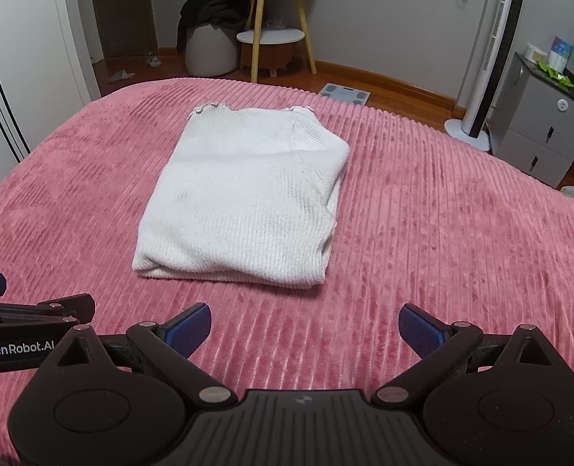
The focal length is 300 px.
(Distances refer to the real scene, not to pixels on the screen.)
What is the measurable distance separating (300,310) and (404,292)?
0.329ft

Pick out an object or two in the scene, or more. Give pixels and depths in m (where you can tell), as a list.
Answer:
- grey cabinet (541, 124): 0.878 m
- wooden-legged side table (271, 38): 1.379 m
- floor scale (343, 94)
- white pouf (209, 50): 1.485 m
- bedspread (441, 245): 0.303 m
- tower fan (494, 56): 0.928 m

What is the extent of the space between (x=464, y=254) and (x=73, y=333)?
1.132ft

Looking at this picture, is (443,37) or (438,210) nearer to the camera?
(438,210)

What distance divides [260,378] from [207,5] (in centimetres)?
178.6

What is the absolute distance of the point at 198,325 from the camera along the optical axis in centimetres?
12.0

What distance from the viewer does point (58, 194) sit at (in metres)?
0.36

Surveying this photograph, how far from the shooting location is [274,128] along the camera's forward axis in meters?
0.37

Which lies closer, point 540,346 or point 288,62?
point 540,346

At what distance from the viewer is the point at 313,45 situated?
1.58 meters

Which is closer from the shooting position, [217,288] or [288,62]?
[217,288]

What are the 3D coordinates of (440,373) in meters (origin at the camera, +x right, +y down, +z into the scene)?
(0.037, 0.035, 0.061)

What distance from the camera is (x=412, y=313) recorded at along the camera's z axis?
116 millimetres

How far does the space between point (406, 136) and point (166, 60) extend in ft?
7.41

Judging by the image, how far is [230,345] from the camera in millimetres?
246

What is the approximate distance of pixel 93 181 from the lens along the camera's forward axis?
378 mm

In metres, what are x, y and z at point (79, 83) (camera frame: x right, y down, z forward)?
(-0.971, -0.688, 1.027)

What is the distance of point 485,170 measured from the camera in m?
0.38
